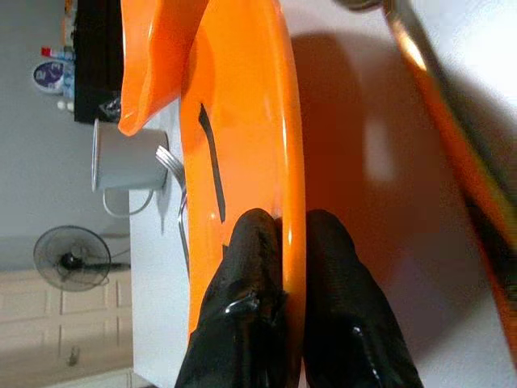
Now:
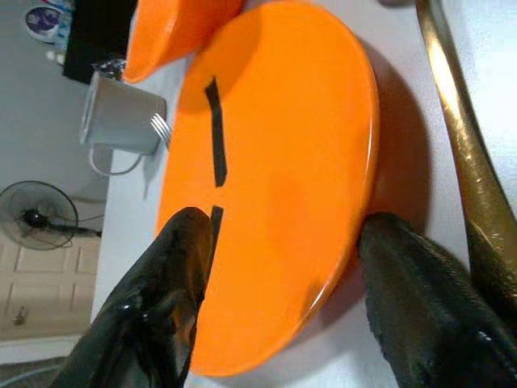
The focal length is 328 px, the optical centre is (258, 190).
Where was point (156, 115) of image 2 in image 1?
[159, 148]
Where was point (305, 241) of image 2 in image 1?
hidden
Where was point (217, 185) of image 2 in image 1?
[222, 216]
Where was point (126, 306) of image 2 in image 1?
on the gripper
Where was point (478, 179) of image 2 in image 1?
moved
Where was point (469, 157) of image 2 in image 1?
moved
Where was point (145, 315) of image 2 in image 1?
on the gripper
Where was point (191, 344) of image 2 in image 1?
on the gripper
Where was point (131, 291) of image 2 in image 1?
on the gripper
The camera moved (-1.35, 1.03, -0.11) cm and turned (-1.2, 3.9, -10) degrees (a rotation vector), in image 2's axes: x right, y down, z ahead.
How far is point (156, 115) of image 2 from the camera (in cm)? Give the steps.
Match in image 1: (159, 148)
Lens distortion: small
With the camera's turn undone = (159, 148) rotated by (1.2, -3.9, 10) degrees = (144, 121)
Parallax in x = 144 - 156 = -12 px
Pixels from centre = 144 - 258 = -114 px
Depth = (focal length * move right - pixels from centre * move ahead) / parallax = (328 * (-1.35) - (-114) * (-0.11)) / (-12) = (-442.8 - 12.54) / (-12) = -455.34 / (-12) = 37.9 cm
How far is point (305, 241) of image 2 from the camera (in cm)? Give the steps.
Match in image 1: hidden, so can't triangulate
Depth by eye ~ 12.8 cm
